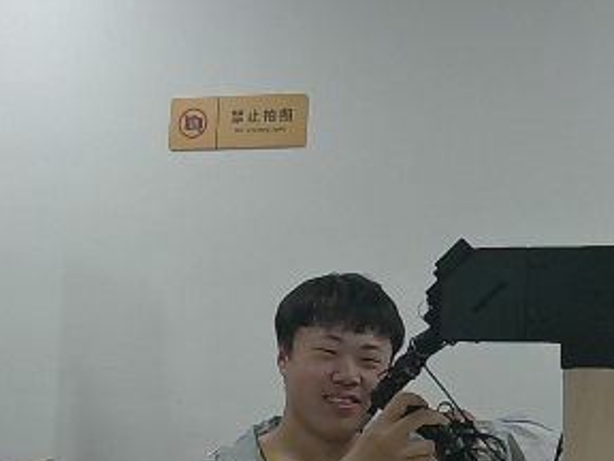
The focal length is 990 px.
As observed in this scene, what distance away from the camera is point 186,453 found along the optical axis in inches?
104.48

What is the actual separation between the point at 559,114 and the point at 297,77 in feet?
2.366

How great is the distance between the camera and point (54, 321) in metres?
2.834

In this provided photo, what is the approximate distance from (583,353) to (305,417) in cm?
57.9

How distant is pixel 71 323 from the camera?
2.819 meters

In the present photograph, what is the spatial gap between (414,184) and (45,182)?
1.080 meters

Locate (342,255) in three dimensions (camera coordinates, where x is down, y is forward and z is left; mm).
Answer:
(66, 2670, -95)

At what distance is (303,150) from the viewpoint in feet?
9.048

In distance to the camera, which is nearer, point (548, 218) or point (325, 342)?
point (325, 342)

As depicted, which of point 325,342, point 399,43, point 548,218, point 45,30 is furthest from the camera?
point 45,30

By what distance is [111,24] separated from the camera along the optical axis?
9.823 ft

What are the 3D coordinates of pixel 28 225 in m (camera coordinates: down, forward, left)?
(-0.012, 2.923, 0.805)

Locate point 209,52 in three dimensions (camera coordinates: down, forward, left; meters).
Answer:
(-0.499, 2.893, 0.273)

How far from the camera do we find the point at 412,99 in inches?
106.79

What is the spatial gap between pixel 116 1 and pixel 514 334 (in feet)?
6.943

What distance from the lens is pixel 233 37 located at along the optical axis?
2884 millimetres

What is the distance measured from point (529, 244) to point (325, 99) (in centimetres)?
69.1

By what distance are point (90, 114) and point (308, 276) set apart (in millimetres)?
822

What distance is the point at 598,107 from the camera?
2583mm

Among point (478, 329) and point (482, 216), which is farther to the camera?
point (482, 216)

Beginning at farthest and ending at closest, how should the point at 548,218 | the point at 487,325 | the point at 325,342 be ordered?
the point at 548,218 > the point at 325,342 > the point at 487,325

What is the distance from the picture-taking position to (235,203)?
277.5cm

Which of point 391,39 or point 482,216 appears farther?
point 391,39
